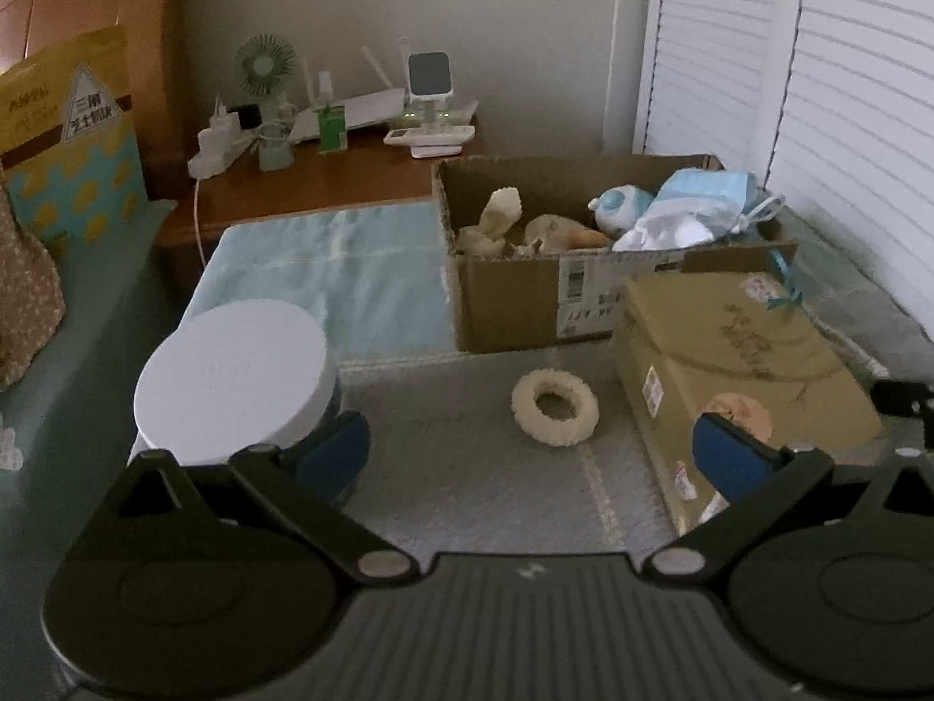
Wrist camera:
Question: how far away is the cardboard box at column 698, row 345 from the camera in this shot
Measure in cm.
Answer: 21 cm.

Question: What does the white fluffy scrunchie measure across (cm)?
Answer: 4 cm.

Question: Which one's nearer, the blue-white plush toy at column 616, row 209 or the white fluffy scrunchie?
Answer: The white fluffy scrunchie.

